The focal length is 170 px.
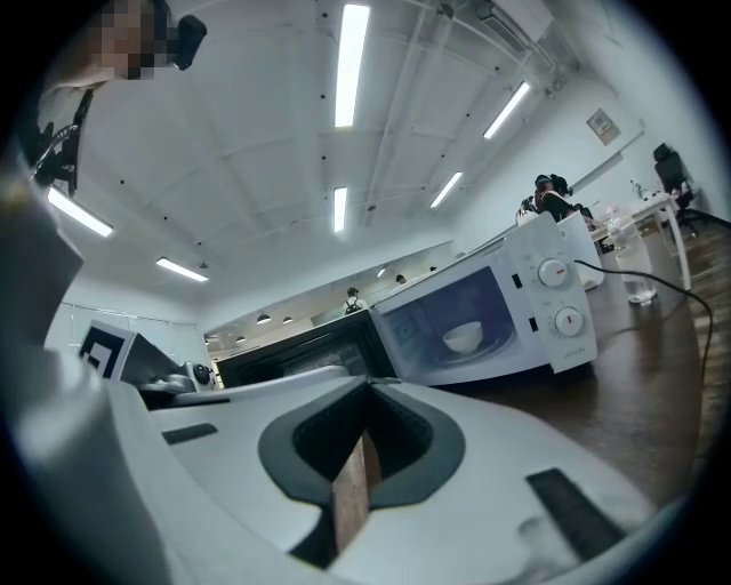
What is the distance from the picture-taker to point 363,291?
488.0 centimetres

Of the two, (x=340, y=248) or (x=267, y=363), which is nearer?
(x=267, y=363)

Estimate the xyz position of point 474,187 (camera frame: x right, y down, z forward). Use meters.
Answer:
(2.791, -2.687, 3.717)

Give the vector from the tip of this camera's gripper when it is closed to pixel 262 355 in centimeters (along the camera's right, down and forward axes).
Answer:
(-17.9, 6.2, 15.9)

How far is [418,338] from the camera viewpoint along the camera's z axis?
0.552m

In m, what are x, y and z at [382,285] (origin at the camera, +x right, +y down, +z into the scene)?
(0.411, -0.156, 4.993)

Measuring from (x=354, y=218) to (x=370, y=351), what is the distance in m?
4.163

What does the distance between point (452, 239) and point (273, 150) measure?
4.989 meters

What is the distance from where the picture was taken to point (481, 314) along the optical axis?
1.610ft

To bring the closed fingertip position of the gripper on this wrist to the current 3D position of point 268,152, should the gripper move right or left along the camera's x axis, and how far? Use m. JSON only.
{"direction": "left", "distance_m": 1.459}

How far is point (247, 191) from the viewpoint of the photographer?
2349 mm

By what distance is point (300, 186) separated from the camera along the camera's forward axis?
2.759m

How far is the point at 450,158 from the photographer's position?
9.664 ft

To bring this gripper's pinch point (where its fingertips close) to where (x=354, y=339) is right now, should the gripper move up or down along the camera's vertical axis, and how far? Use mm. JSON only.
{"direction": "down", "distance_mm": 62}

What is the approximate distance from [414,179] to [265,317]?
16.142ft

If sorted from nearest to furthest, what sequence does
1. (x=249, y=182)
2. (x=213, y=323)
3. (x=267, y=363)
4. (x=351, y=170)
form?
(x=267, y=363) < (x=249, y=182) < (x=351, y=170) < (x=213, y=323)

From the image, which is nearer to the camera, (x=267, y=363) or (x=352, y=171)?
(x=267, y=363)

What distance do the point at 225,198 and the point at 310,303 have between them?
10.438ft

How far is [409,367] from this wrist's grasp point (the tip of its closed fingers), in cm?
36.3

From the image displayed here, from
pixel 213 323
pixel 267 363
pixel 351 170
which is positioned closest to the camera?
pixel 267 363

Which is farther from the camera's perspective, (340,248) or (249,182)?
(340,248)

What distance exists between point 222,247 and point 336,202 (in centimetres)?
281.1

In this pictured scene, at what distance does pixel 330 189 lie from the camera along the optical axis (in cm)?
305.2

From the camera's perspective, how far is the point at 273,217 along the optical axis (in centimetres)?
313.3

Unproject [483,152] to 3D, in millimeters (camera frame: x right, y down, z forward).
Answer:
(2635, -3144, 2866)

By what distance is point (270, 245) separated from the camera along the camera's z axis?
3.749 m

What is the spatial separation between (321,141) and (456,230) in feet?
13.829
